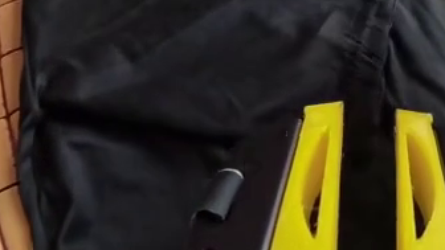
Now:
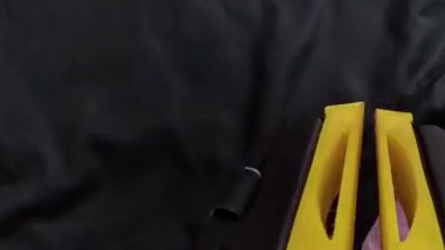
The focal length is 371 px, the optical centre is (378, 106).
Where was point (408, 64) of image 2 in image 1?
out of view
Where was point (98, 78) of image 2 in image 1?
out of view
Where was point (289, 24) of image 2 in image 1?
out of view
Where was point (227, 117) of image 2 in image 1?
out of view
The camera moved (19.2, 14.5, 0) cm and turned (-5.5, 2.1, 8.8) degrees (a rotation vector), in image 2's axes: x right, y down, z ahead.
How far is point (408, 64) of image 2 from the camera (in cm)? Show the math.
Match in image 1: out of view, so can't triangulate
Estimated depth ≈ 23.0 cm
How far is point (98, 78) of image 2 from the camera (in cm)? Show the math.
Match in image 1: out of view, so can't triangulate
Estimated depth ≈ 16.7 cm
